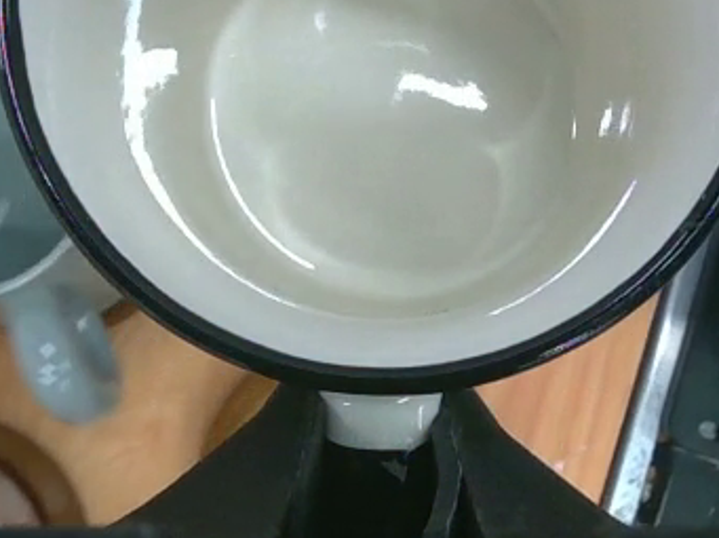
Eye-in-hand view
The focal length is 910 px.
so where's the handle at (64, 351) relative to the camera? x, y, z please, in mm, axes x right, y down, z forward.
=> (-96, 31, 266)
